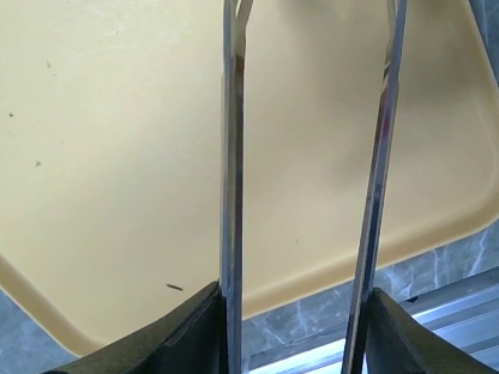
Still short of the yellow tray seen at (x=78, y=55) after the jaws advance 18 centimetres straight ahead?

No.

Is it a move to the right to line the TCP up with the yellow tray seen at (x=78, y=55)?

No.

